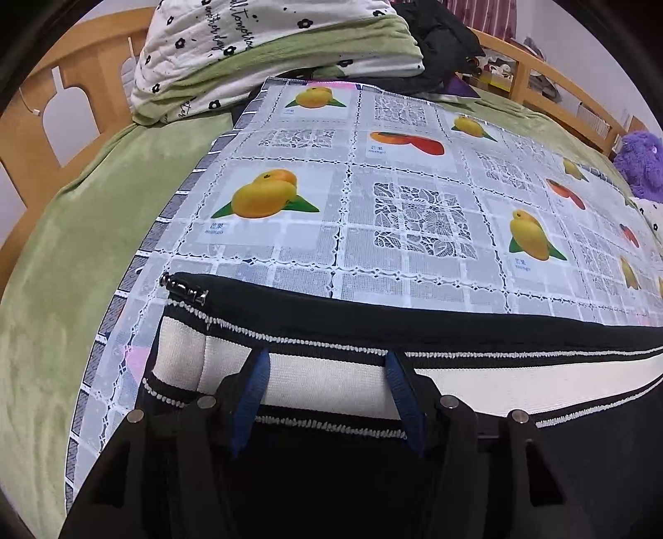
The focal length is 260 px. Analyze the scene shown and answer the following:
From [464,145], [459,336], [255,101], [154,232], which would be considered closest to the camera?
[459,336]

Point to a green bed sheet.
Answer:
(63, 269)

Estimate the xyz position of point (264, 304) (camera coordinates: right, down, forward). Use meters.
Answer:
(-0.030, 0.008, 0.122)

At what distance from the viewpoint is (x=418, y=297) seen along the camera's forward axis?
0.145 m

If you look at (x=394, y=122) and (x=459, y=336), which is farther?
(x=394, y=122)

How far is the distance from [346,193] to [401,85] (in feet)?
1.124

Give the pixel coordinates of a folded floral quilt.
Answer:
[232, 53]

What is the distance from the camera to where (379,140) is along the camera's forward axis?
23.8cm

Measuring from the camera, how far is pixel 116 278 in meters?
0.156

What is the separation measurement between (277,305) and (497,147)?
1.240 ft

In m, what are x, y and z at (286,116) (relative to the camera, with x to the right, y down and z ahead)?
(-0.055, -0.235, 0.287)

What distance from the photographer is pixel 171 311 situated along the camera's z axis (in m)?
0.102

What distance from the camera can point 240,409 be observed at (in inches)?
2.91

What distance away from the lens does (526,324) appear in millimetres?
111

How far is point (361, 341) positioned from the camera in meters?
0.119

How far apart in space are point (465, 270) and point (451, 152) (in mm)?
170

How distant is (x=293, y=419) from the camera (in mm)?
100

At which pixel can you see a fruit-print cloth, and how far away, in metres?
[414,175], 0.209 metres

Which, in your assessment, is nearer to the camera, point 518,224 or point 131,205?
point 518,224

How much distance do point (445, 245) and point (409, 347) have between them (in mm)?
89
